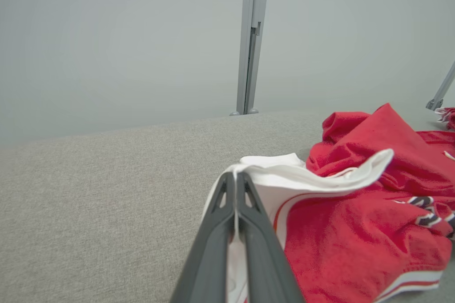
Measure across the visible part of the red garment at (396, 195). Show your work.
Physical size ≈ 15.7 cm
Edges: (370, 115), (427, 288)
Size in the image = √((427 − 370)² + (288 − 115)²) = 182 px
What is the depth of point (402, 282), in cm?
15.5
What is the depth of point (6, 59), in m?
0.460
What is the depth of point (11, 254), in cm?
17.4
